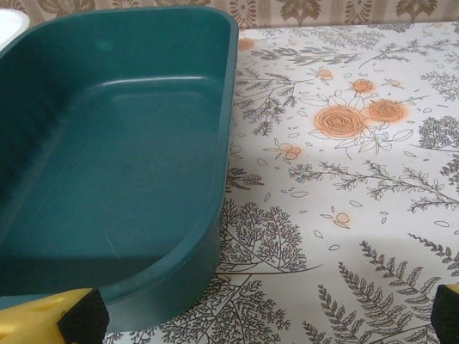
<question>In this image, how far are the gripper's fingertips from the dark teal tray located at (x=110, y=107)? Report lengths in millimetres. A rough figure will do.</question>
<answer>~254 millimetres</answer>
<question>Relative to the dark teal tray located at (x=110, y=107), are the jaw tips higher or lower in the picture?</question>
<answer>lower</answer>
